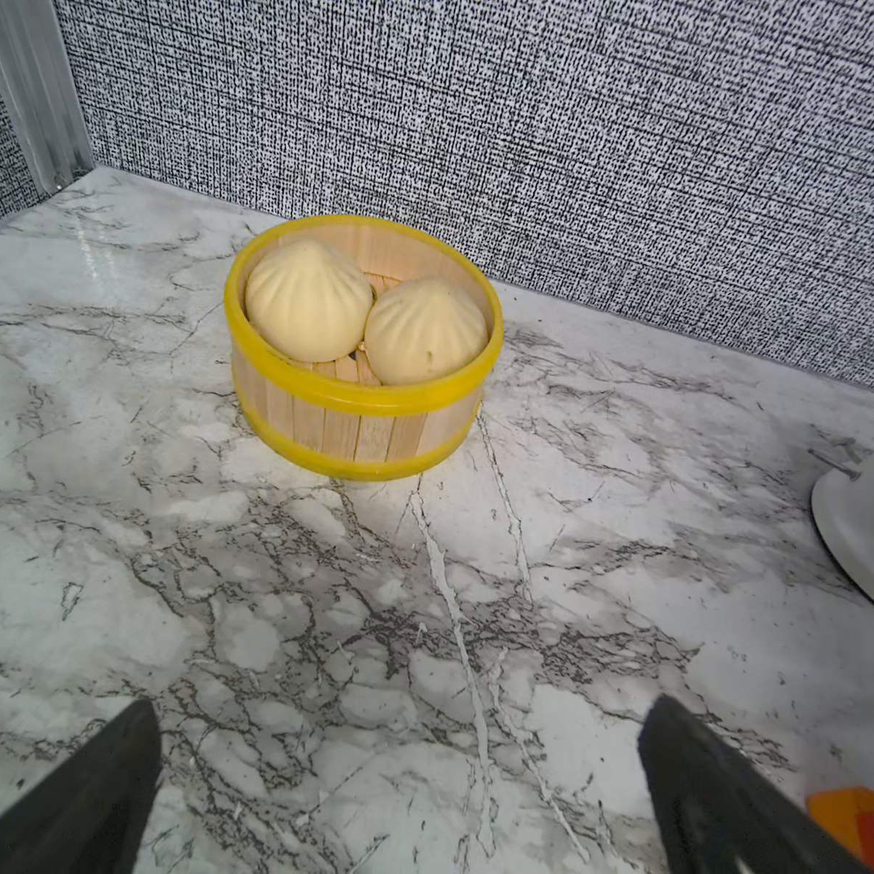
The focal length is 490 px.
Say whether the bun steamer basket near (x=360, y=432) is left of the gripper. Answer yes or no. yes
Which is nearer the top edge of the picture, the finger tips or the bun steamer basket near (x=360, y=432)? The bun steamer basket near (x=360, y=432) is nearer the top of the picture than the finger tips.
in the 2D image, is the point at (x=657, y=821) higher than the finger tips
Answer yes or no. No.
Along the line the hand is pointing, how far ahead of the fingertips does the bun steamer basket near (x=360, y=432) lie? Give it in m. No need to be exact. 0.17m in the pointing direction.
